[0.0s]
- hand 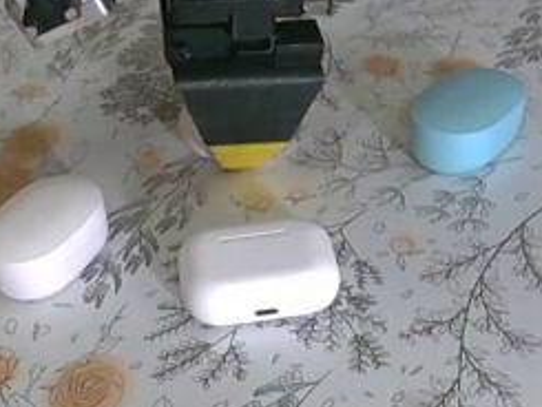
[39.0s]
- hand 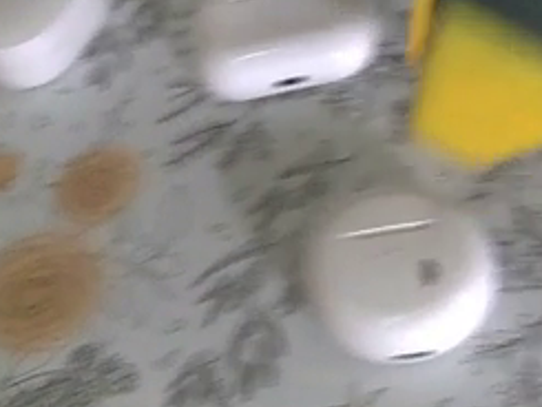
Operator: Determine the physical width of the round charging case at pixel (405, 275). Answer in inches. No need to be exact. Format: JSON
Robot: {"estimate_in": 2}
